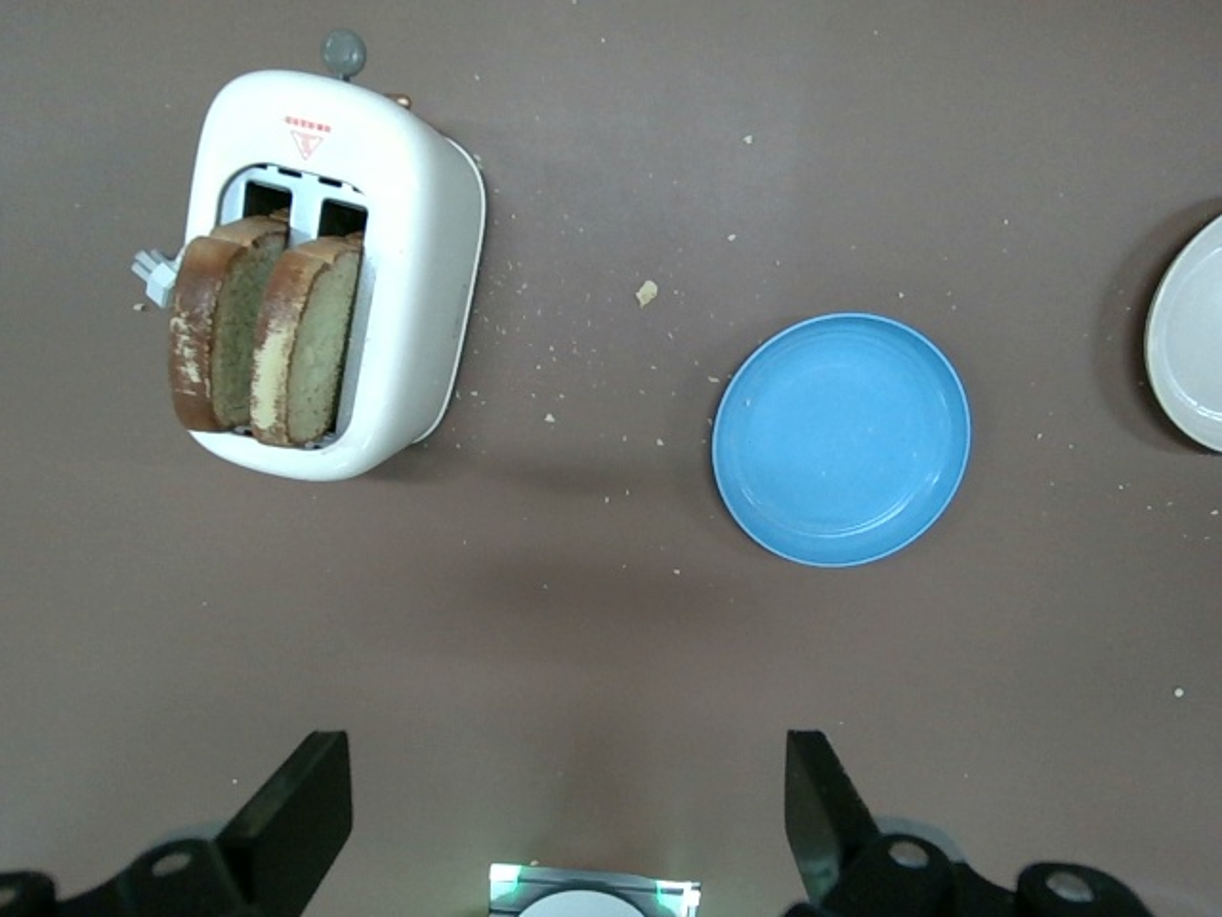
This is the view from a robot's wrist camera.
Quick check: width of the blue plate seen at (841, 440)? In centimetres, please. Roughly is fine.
Around 20 cm across.
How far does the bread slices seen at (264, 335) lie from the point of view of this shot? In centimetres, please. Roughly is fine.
That's 34 cm.
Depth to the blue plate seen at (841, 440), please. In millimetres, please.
About 584 mm.
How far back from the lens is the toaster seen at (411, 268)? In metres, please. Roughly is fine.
Estimated at 0.41 m.
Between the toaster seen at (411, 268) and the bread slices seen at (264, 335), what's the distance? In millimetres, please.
Just about 96 mm.
